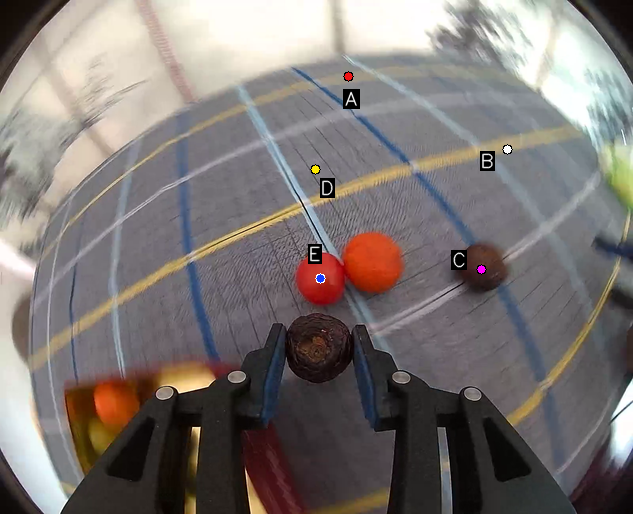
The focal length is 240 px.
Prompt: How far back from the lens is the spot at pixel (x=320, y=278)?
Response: approximately 13.1 centimetres

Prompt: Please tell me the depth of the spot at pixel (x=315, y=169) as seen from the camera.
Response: approximately 19.6 centimetres

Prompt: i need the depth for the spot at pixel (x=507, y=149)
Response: approximately 19.2 centimetres

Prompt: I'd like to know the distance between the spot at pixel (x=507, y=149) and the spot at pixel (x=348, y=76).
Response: approximately 24.1 centimetres

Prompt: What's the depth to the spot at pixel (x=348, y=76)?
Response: approximately 27.5 centimetres

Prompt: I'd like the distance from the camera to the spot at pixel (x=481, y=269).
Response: approximately 12.8 centimetres

